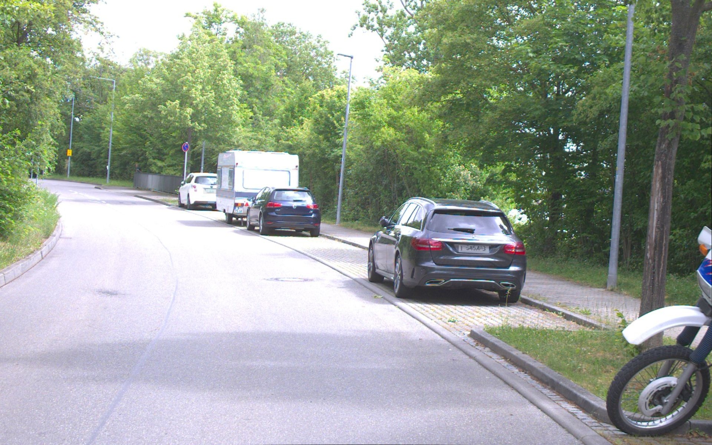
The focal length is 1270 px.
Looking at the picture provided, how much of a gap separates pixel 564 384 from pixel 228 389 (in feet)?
8.63

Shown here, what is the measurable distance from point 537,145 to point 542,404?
17382mm

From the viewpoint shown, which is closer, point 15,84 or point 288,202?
point 15,84

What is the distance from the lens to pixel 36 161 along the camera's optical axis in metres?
24.7

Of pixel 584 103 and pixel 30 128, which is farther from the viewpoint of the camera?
pixel 30 128

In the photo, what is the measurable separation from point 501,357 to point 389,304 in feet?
18.7

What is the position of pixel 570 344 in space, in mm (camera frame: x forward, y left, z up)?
(12479, -2127, -1233)

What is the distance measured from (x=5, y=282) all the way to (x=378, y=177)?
2692 centimetres

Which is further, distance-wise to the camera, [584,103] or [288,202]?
[288,202]

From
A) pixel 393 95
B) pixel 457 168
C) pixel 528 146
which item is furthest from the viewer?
pixel 393 95

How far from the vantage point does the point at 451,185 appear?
3636cm

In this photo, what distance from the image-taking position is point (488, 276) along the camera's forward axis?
56.8ft

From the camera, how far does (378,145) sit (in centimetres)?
4292

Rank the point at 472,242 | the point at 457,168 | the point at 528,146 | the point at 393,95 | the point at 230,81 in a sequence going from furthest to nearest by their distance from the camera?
the point at 230,81 > the point at 393,95 > the point at 457,168 > the point at 528,146 > the point at 472,242

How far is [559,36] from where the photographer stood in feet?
86.8

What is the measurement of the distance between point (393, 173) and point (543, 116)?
17.5 metres

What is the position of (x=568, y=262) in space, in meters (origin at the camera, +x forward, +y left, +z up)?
(27.37, -4.63, -0.95)

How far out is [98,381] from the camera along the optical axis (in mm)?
10451

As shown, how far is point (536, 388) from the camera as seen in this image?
10.1 metres

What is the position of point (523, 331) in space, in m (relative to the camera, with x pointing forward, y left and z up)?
(13.54, -1.81, -1.20)

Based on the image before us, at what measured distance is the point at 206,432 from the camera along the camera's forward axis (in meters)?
8.22

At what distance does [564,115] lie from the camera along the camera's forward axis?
83.8 ft

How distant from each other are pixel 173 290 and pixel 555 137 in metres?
10.1
